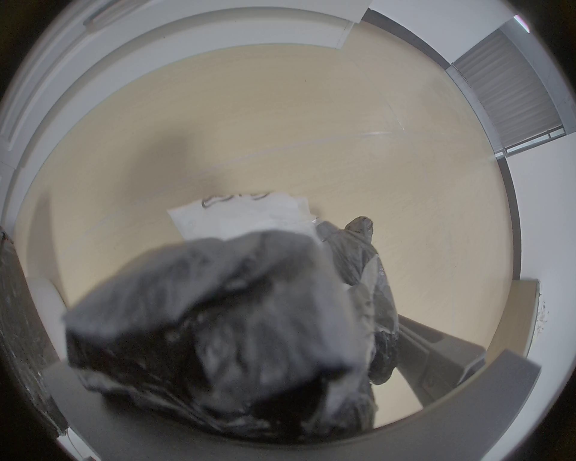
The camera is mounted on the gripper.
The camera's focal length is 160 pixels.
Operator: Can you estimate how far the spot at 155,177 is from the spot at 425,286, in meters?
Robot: 0.408
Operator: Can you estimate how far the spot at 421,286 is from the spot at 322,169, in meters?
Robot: 0.238
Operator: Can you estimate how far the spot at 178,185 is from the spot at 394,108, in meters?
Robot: 0.399
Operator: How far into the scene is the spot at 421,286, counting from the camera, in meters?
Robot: 0.193
